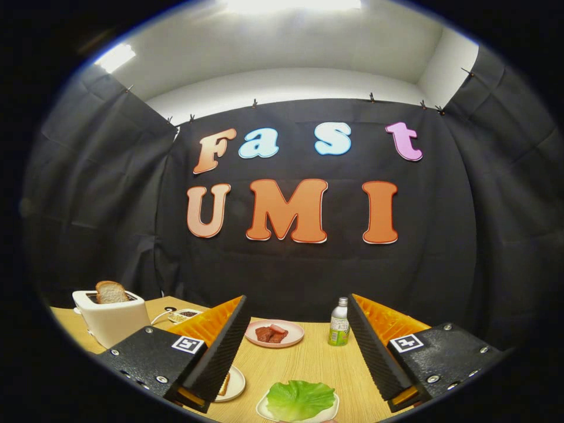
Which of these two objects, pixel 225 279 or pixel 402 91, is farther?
pixel 402 91

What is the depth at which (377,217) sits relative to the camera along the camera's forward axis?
31.06 inches

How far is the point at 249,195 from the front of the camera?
0.972m

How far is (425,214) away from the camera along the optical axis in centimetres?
73.4

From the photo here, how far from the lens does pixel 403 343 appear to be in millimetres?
52

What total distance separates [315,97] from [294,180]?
905mm

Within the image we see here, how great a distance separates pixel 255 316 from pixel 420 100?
6.859 feet

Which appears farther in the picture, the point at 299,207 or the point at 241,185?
the point at 241,185

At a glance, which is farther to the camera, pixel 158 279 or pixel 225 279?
pixel 158 279

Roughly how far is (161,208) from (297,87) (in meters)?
1.499

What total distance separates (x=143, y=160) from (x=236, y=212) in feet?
2.956

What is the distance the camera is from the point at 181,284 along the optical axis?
40.25 inches

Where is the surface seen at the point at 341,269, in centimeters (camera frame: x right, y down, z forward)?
(25.1, 28.9, 76.9)

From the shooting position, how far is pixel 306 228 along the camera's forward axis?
84.2cm

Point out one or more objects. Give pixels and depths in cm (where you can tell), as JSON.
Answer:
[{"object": "small white tray", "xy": [261, 408]}, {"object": "draped black cloth wall", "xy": [447, 235], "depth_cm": 66.4}, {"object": "round white plate", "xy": [234, 385]}, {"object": "cable", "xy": [161, 317]}, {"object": "tabletop", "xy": [306, 364]}]

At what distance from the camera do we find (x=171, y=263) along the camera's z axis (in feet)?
3.444

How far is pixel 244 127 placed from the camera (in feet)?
3.792

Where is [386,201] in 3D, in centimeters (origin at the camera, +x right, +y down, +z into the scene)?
(48.1, -5.9, 79.6)
